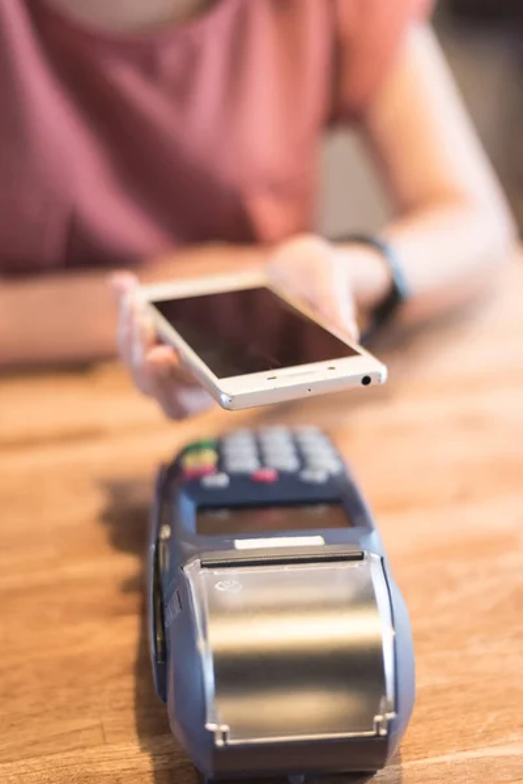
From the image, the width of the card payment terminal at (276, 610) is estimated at 10 centimetres.
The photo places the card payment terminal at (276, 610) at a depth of 55 centimetres.
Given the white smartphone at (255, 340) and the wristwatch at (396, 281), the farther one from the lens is the wristwatch.
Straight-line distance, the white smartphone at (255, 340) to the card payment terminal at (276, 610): 16 centimetres.
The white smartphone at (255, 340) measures 6 centimetres across.
